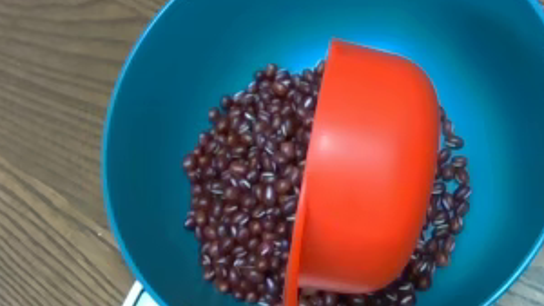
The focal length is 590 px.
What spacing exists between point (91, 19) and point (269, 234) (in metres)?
0.225

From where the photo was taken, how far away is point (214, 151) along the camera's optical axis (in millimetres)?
267

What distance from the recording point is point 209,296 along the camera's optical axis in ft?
0.724

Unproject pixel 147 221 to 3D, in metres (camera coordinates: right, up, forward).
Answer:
(-0.048, -0.027, 0.232)

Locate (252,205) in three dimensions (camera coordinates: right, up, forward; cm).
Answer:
(-0.7, -2.2, 24.3)

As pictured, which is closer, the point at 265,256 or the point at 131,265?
the point at 131,265

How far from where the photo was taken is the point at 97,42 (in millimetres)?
385

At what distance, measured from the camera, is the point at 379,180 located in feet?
0.437

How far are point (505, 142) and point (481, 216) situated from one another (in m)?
0.031

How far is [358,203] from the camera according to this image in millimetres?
133

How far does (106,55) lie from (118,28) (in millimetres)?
20

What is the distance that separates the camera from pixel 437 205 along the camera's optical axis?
0.241 m

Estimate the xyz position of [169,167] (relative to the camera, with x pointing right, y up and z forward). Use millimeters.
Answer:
(-44, -7, 258)

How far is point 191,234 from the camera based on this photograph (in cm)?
24.6

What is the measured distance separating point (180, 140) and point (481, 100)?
13.1cm

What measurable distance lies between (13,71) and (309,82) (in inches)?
8.66

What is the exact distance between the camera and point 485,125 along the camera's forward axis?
0.798 feet

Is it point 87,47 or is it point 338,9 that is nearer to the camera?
point 338,9

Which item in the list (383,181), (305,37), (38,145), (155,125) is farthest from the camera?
(38,145)

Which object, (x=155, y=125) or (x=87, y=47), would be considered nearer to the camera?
(x=155, y=125)

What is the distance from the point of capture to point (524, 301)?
0.848ft

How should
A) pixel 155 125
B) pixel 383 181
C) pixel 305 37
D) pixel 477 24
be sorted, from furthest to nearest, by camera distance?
pixel 305 37 → pixel 155 125 → pixel 477 24 → pixel 383 181

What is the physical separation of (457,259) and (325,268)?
0.366ft
